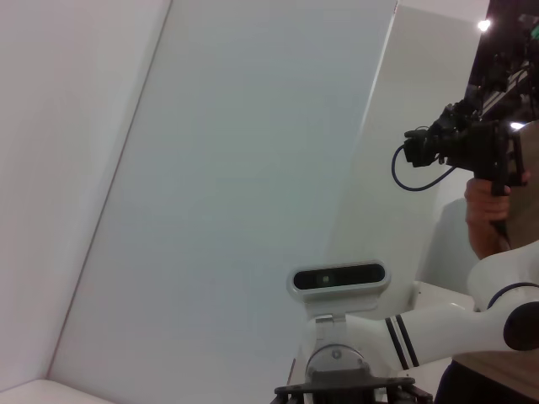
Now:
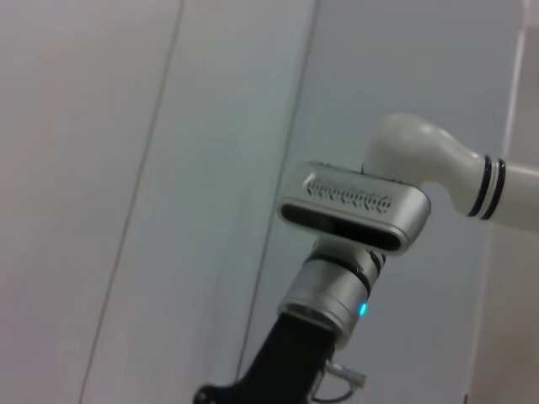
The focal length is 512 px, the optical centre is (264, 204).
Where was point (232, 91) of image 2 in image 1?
[78, 20]
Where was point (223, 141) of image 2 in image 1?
[61, 80]
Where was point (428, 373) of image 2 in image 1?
[257, 340]
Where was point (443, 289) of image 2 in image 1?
[281, 261]
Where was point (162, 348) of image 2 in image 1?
out of view
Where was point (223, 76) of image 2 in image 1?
[68, 0]
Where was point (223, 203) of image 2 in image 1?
[54, 152]
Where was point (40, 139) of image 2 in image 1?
out of view
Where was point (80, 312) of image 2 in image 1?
out of view
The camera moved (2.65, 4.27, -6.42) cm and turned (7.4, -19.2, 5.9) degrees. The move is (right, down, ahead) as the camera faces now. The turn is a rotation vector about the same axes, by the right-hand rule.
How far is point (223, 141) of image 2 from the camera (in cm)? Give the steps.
In image 1: (61, 80)
Lens distortion: small
Without the rotation = (61, 80) rotated by (-7.4, 19.2, -5.9) degrees = (237, 166)
Parallax in y = 166 - 141 = 25 px
Pixels from centre = 166 - 204 = -38 px
Depth = (focal length · move down - pixels from centre · move ahead) / parallax = (512 · 4.27 - (-38) · (-6.42)) / 25 = (2186.24 - 243.96) / 25 = 1942.28 / 25 = 77.7 cm
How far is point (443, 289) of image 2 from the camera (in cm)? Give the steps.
In image 1: (281, 261)
Lens distortion: small
Without the rotation = (281, 261) rotated by (-7.4, 19.2, -5.9) degrees = (474, 325)
Parallax in y = 325 - 289 = 36 px
Pixels from centre = 325 - 204 = 121 px
Depth = (focal length · move down - pixels from centre · move ahead) / parallax = (512 · 4.27 - 121 · (-6.42)) / 36 = (2186.24 - (-776.82)) / 36 = 2963.06 / 36 = 82.3 cm
